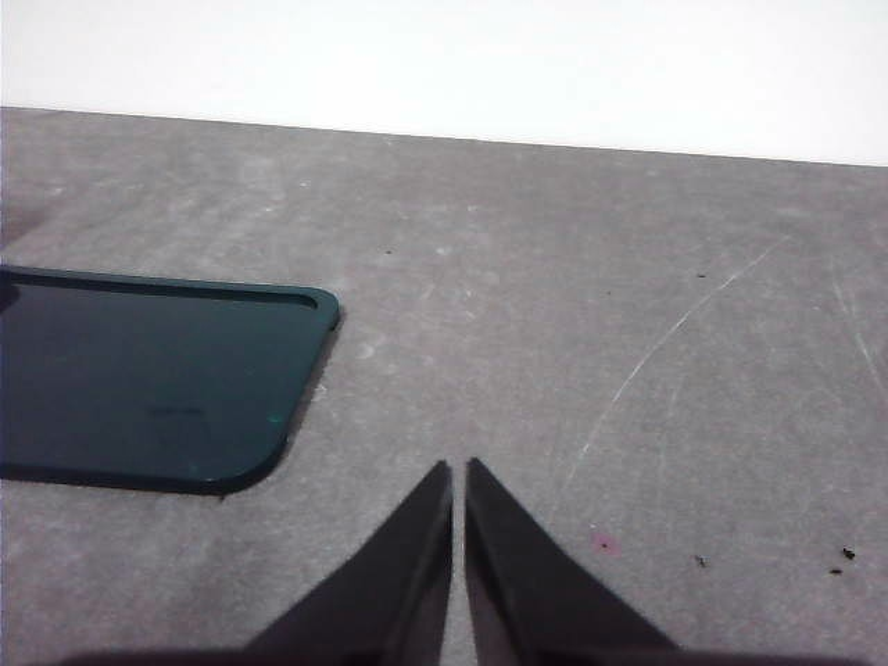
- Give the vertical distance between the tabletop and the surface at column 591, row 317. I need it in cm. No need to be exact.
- about 0 cm
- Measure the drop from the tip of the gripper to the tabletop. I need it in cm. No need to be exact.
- about 11 cm
